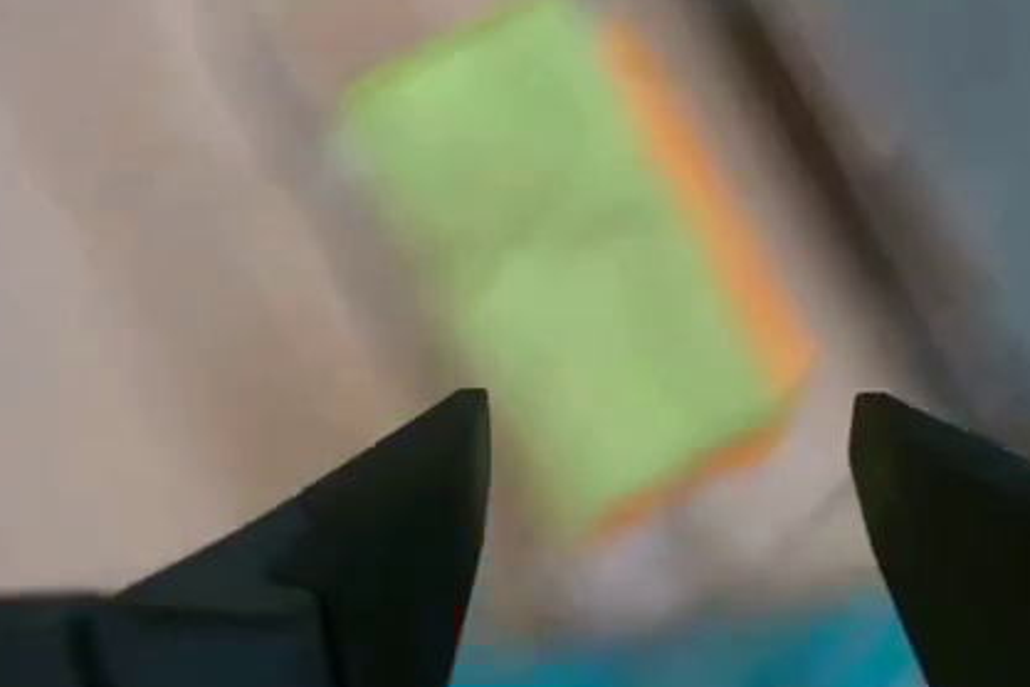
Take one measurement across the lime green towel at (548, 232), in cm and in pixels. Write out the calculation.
True size ≈ 14.6 cm
Opposite edges: (437, 43), (688, 471)
Apparent size = sqrt((688 - 437)^2 + (471 - 43)^2) = 496 px
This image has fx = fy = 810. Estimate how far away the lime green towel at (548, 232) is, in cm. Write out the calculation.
Distance = focal length * true size / apparent size = 810 * 14.6 / 496 = 23.8 cm
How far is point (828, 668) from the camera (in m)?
0.299
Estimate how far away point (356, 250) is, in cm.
27.7
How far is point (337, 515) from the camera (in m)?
0.071
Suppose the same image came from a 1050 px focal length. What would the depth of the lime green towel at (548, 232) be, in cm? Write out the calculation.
Distance = focal length * true size / apparent size = 1050 * 14.6 / 496 = 30.9 cm
